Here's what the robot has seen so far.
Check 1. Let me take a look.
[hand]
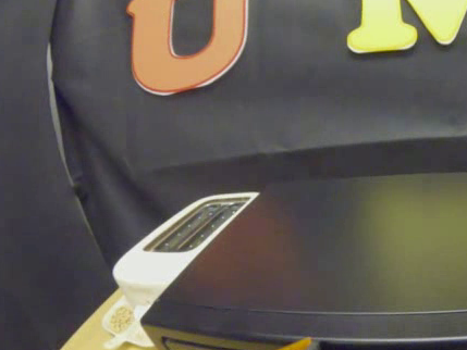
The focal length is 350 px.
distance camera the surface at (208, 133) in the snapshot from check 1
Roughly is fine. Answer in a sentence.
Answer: The distance from the camera to the surface at (208, 133) in the snapshot from check 1 comes out to 64 centimetres.
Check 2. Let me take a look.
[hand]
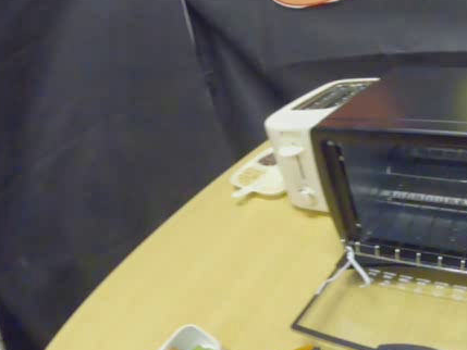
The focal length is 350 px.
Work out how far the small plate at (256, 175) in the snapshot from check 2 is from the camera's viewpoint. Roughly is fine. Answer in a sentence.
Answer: From where the picture was taken, the small plate at (256, 175) in the snapshot from check 2 is about 69 centimetres away.
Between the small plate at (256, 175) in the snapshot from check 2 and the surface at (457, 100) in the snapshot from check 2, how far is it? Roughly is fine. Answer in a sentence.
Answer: The Euclidean distance from the surface at (457, 100) in the snapshot from check 2 to the small plate at (256, 175) in the snapshot from check 2 measures 45 centimetres.
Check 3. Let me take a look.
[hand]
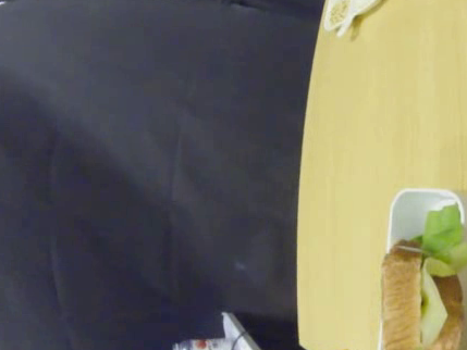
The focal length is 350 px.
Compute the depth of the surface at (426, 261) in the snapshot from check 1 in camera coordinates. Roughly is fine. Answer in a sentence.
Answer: Along the camera's viewing axis, the surface at (426, 261) in the snapshot from check 1 is 16 centimetres out.
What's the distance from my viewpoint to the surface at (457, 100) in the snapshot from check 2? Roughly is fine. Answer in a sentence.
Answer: The surface at (457, 100) in the snapshot from check 2 lies at roughly 28 centimetres from the camera.
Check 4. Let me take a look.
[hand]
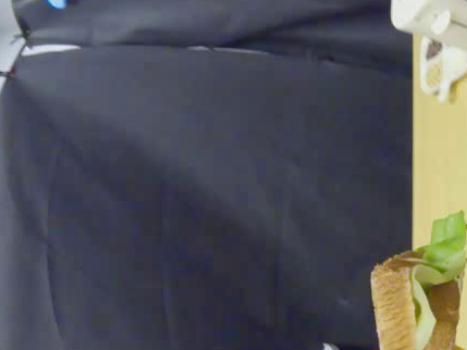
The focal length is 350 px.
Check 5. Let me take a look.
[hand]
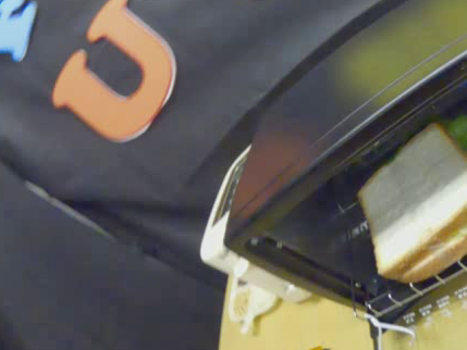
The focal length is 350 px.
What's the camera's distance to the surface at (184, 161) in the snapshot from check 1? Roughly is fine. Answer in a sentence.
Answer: The surface at (184, 161) in the snapshot from check 1 is at a depth of 67 centimetres.
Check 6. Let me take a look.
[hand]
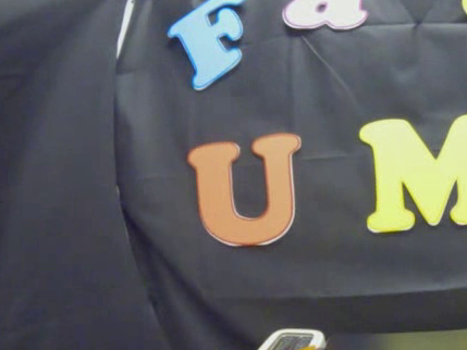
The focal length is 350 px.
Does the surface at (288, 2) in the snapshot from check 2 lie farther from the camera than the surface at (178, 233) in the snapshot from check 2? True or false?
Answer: true
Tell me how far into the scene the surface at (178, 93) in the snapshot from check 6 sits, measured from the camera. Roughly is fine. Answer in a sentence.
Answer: The camera is separated from the surface at (178, 93) in the snapshot from check 6 by 107 centimetres.
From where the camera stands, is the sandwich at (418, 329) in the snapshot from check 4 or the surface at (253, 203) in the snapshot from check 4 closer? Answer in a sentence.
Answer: Between the sandwich at (418, 329) in the snapshot from check 4 and the surface at (253, 203) in the snapshot from check 4, the one that comes first in depth is the sandwich at (418, 329) in the snapshot from check 4.
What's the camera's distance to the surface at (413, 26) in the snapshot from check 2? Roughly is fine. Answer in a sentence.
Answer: The surface at (413, 26) in the snapshot from check 2 has a depth from the camera of 57 centimetres.
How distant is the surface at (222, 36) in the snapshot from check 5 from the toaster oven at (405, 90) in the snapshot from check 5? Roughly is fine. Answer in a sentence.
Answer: distance from the toaster oven at (405, 90) in the snapshot from check 5 to the surface at (222, 36) in the snapshot from check 5 is roughly 53 centimetres
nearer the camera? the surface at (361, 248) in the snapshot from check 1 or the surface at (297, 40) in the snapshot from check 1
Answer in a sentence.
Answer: Measured from the camera, the closer of the surface at (361, 248) in the snapshot from check 1 and the surface at (297, 40) in the snapshot from check 1 is the surface at (361, 248) in the snapshot from check 1.
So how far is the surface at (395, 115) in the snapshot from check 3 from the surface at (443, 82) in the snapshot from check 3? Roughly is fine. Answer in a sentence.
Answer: The actual distance between the surface at (395, 115) in the snapshot from check 3 and the surface at (443, 82) in the snapshot from check 3 is close to 7 centimetres.
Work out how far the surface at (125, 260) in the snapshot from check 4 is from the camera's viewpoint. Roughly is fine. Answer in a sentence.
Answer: Along the camera's viewing axis, the surface at (125, 260) in the snapshot from check 4 is 88 centimetres out.
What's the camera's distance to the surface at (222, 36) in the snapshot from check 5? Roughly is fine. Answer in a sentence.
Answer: The camera is separated from the surface at (222, 36) in the snapshot from check 5 by 62 centimetres.
